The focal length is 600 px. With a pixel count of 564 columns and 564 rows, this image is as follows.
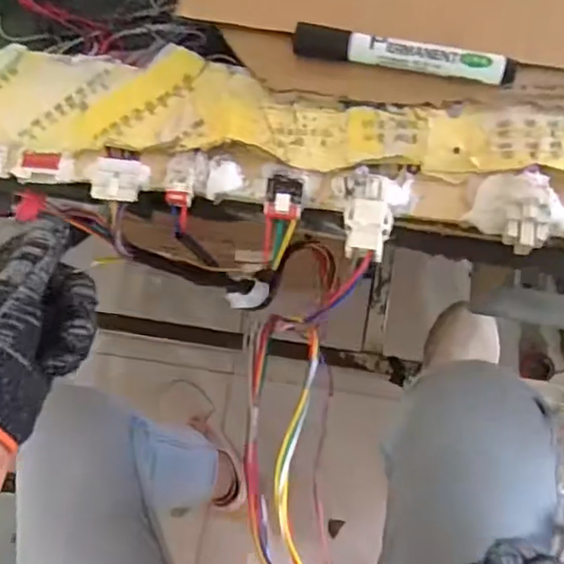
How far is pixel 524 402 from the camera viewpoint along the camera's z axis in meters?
0.429

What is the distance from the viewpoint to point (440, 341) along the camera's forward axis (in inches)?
32.15

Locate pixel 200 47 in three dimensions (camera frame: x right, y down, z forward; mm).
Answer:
(-53, -151, 387)

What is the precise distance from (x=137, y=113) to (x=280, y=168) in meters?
0.098

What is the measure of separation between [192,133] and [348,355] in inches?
22.29

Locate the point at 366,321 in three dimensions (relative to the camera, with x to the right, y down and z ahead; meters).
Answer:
(0.125, 0.058, 0.892)

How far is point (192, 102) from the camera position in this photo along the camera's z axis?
14.57 inches

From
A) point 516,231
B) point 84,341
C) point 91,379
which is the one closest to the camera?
point 516,231

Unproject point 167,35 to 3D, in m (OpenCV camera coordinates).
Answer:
(-0.074, -0.159, 0.389)

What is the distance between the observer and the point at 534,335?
109.4 centimetres

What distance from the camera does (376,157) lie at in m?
0.344

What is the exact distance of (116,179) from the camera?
0.357 meters

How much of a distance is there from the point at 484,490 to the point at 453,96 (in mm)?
260

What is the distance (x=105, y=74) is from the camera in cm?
37.8

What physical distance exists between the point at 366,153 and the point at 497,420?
0.217 m

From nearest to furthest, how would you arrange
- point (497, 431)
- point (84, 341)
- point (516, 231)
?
point (516, 231)
point (84, 341)
point (497, 431)

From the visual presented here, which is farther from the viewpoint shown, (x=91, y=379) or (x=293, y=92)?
(x=91, y=379)

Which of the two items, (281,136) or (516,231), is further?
(281,136)

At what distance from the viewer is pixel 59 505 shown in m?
0.559

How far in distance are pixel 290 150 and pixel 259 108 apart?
3.4cm

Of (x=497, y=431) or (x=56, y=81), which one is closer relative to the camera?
(x=56, y=81)

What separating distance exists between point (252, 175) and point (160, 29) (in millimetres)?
123

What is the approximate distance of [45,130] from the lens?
1.216 ft
